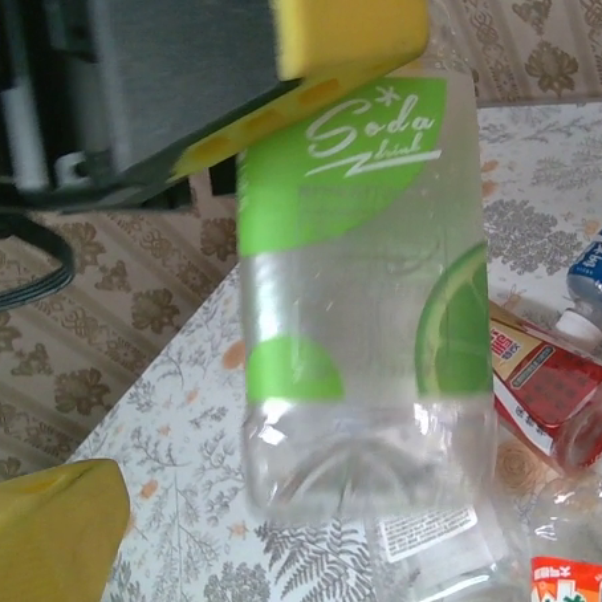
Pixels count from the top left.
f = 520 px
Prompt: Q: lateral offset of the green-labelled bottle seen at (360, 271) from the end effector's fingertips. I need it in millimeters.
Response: left by 4

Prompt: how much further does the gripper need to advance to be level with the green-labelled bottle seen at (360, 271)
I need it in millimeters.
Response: 32

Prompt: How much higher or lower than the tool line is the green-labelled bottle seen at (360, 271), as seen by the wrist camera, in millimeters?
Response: up by 27

